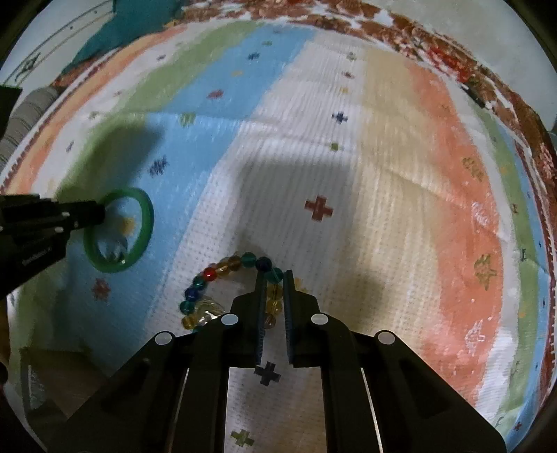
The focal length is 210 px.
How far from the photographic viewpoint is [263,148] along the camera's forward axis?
0.167 m

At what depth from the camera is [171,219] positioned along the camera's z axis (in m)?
0.144

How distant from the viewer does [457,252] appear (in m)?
0.141

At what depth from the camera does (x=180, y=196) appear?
151 millimetres

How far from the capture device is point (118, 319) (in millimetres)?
116

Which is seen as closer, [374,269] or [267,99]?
[374,269]

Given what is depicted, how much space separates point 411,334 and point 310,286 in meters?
0.086

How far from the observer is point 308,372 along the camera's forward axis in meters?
0.109

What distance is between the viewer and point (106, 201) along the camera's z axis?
5.87 inches

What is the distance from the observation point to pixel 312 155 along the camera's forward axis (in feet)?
0.542

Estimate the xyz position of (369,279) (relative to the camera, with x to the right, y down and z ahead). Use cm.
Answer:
(6.2, 3.5, 13.2)

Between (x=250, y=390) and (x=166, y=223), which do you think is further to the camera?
(x=166, y=223)

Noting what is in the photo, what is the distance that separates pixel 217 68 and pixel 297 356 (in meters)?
0.327

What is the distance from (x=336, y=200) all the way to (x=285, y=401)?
142mm

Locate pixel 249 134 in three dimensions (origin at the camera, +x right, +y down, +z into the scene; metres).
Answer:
(-0.024, -0.081, 0.173)

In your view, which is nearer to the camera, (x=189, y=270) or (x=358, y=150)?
(x=189, y=270)

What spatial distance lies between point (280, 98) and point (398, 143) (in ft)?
0.433

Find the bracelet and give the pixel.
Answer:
[229,289]
